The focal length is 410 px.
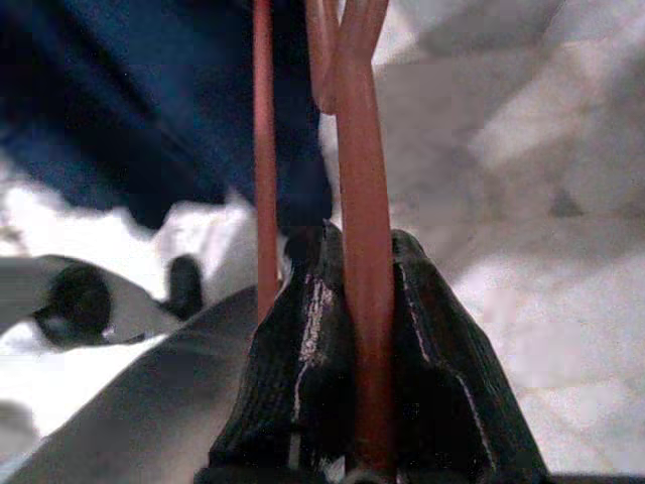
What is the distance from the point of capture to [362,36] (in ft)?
0.245

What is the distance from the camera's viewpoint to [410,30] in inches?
28.96

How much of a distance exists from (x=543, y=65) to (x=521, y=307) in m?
0.416

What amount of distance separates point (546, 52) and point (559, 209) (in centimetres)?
27.1

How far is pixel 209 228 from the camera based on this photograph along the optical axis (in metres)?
0.739

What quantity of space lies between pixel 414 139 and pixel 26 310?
1.976 ft

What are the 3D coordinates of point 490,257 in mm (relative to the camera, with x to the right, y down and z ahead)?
(287, 32, 695)

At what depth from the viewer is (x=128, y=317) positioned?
490 mm

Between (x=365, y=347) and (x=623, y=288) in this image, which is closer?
(x=365, y=347)

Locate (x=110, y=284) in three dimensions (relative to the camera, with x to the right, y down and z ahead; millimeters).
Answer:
(-237, 52, 459)

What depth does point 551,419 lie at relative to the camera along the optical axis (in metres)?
0.664

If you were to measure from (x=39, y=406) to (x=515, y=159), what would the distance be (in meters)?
0.989

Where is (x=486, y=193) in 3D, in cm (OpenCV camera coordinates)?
(28.2, -7.8, 70.1)

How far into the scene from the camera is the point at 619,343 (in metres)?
0.661

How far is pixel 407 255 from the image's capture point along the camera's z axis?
7.3 cm

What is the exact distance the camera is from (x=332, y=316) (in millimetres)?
63

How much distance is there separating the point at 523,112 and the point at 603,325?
0.376 m

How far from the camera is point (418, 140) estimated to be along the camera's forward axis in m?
0.717

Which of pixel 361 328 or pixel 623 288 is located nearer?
pixel 361 328

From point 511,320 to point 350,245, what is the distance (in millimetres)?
703

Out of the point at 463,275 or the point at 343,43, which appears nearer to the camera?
the point at 343,43
